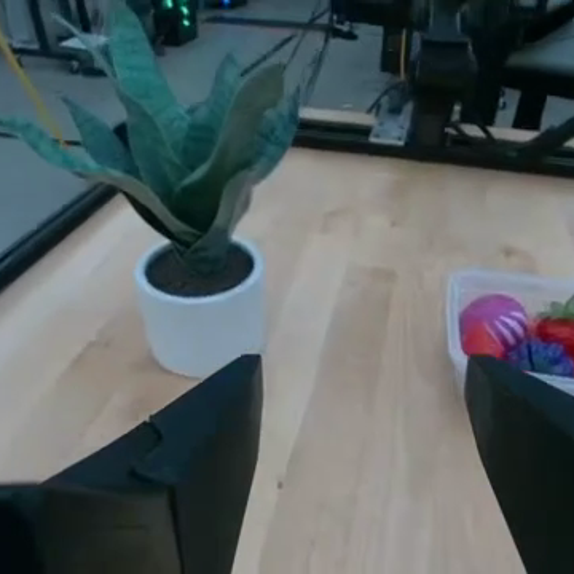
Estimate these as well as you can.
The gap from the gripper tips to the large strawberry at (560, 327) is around 32 cm.
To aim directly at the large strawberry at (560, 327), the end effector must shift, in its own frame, down.
